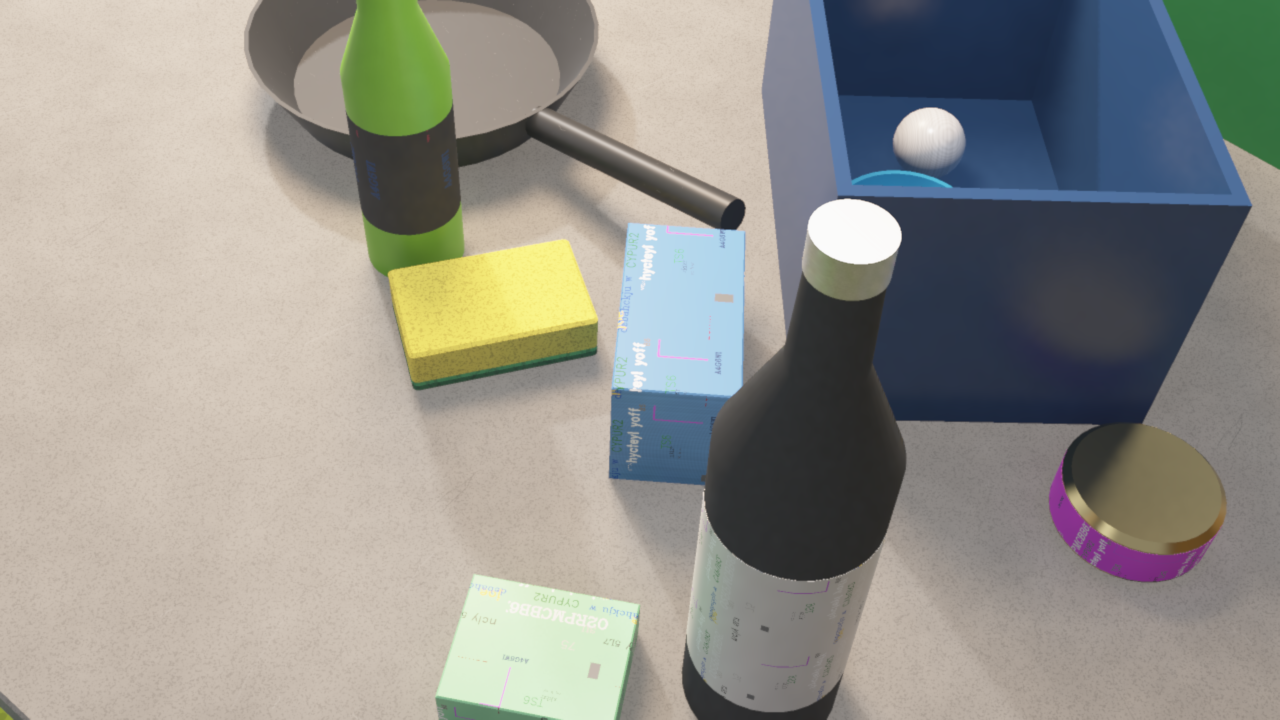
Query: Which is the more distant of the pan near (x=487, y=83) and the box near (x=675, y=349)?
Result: the pan
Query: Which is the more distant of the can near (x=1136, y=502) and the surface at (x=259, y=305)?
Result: the surface at (x=259, y=305)
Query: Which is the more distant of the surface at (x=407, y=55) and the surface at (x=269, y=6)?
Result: the surface at (x=269, y=6)
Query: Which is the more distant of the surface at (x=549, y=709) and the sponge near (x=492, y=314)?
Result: the sponge near (x=492, y=314)
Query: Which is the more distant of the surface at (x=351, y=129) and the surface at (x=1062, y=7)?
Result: the surface at (x=1062, y=7)
